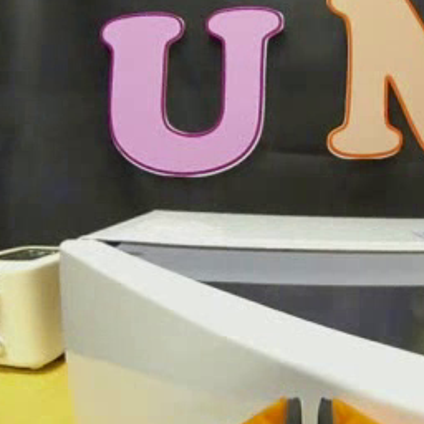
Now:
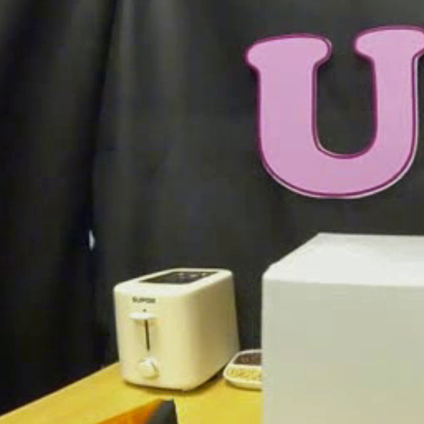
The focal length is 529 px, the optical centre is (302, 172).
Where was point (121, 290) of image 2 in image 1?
out of view
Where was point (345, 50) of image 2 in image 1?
[198, 29]
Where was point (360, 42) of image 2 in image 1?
[213, 21]
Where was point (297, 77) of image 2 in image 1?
[149, 55]
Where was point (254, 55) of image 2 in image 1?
[109, 32]
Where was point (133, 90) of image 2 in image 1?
out of view
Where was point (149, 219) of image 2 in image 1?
[3, 196]
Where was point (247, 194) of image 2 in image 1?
[98, 171]
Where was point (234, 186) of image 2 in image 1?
[86, 163]
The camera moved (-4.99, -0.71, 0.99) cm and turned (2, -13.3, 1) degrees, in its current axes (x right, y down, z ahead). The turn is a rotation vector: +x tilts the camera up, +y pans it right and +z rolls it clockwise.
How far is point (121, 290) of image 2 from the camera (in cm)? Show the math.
Same point in image 1: out of view, so can't triangulate
Depth by eye: about 64.5 cm
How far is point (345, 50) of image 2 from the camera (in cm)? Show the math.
Same point in image 1: (198, 29)
Lens distortion: too large to triangulate
Depth by eye: about 79.6 cm
